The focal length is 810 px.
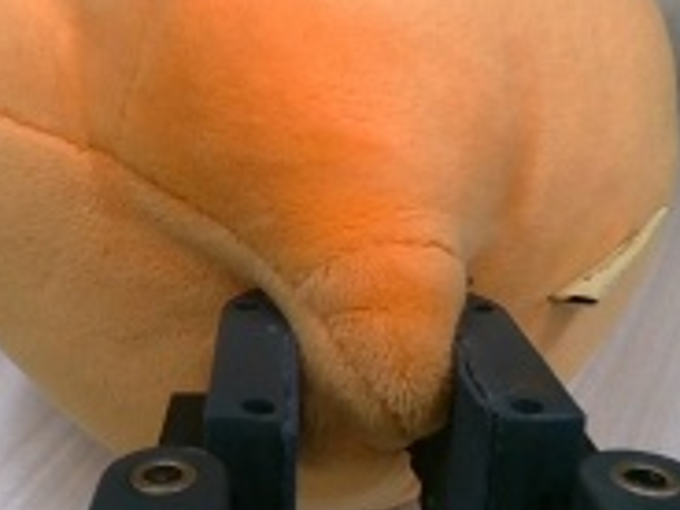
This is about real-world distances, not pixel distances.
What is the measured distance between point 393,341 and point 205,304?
25 millimetres

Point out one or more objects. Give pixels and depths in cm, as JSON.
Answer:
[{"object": "plush", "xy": [375, 345], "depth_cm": 8.5}]

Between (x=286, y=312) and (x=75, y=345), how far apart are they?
34mm

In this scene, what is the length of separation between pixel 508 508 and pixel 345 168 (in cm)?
3.8

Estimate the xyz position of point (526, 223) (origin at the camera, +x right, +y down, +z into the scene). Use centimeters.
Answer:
(2.3, -0.4, 10.2)

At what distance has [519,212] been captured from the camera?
0.10 m

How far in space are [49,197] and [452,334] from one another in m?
0.05

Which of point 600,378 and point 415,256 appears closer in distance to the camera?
point 415,256

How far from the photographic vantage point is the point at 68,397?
4.68 inches

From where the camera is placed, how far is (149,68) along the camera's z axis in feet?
0.29

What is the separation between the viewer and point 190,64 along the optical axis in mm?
94

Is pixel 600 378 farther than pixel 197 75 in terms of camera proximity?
Yes

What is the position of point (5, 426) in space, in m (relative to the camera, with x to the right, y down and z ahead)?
(-0.071, 0.036, 0.164)

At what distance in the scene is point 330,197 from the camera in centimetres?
8.7

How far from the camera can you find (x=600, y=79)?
12.7 cm

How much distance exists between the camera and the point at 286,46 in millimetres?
102

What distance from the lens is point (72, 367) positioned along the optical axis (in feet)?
0.36

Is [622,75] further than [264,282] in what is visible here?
Yes
